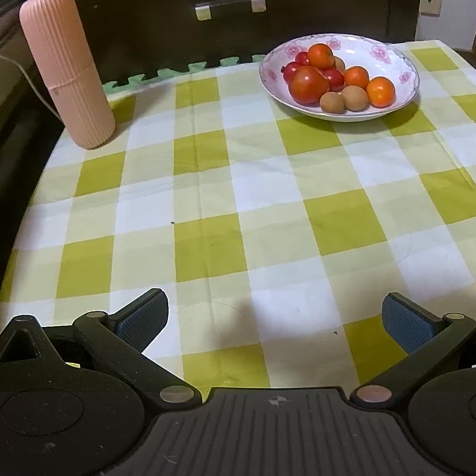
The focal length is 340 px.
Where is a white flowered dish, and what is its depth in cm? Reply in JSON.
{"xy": [379, 58], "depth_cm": 38.6}
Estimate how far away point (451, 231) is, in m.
0.259
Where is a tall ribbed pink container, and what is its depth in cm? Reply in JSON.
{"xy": [50, 21], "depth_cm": 21.7}
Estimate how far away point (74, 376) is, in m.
0.059
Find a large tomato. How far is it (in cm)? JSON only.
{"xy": [309, 84], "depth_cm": 32.9}
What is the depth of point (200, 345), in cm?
21.5
